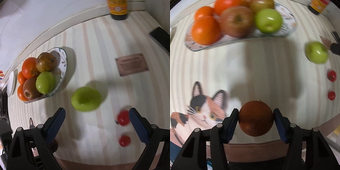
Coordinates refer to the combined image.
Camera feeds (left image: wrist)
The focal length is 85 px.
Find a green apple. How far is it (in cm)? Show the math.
Pixel: (86, 99)
Edges: (70, 99), (102, 98)
Apparent span = √((102 - 70)² + (99 - 98)²) = 32 px
Actual span ≈ 6.1 cm
Distance from the camera = focal length × actual span / apparent span = 85 × 6.1 / 32 = 16.2 cm
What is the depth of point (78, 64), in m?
0.221
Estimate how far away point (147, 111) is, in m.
0.156
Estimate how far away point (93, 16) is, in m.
0.240
